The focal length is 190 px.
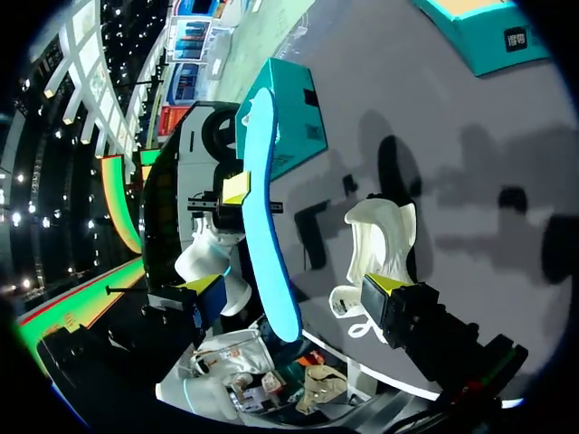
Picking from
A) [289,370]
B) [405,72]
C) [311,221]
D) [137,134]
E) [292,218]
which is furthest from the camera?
[137,134]

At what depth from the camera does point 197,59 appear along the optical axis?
474.8 centimetres

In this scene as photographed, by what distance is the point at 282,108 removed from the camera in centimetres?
41.6

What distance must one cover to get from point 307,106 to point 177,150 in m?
2.519

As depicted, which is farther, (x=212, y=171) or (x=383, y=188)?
(x=212, y=171)

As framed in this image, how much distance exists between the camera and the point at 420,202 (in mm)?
279

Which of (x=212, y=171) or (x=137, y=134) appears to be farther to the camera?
(x=137, y=134)

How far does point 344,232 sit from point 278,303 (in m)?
0.334

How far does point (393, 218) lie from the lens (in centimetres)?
26.7

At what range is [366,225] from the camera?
301 millimetres

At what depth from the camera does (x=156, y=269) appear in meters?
2.027

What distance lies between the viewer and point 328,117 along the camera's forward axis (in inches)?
18.07

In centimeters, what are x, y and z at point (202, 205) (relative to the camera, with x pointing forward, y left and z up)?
(23.5, 12.2, 0.4)

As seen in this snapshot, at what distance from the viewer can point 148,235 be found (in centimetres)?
200.3

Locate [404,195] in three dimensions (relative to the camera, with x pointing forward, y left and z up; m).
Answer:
(0.306, -0.201, 0.023)

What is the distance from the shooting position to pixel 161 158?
7.023ft

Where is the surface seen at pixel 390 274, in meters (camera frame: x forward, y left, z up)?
(0.243, -0.140, -0.096)

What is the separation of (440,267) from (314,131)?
413 mm

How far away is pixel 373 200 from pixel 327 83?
0.367m

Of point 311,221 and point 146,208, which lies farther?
point 146,208

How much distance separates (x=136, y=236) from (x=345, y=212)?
7.313 meters

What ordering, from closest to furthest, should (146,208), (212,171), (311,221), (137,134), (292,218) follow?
(311,221) < (292,218) < (146,208) < (212,171) < (137,134)

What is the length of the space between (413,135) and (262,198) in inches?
11.48
